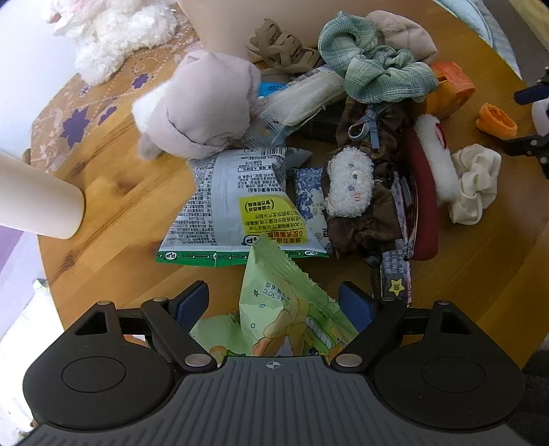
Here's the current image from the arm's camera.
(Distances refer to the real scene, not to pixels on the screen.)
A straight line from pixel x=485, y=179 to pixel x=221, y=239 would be 20.7 centimetres long.
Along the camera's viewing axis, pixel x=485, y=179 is 15.0 centimetres out.
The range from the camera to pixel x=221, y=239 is 16.5 centimetres.
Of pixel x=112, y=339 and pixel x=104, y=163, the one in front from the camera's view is pixel x=112, y=339.
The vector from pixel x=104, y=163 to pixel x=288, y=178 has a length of 21.5 centimetres.
